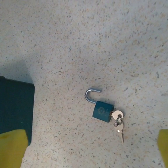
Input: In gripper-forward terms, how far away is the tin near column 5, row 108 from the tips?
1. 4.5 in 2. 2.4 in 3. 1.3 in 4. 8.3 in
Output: 1
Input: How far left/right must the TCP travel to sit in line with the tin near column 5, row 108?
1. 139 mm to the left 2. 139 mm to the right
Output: 1
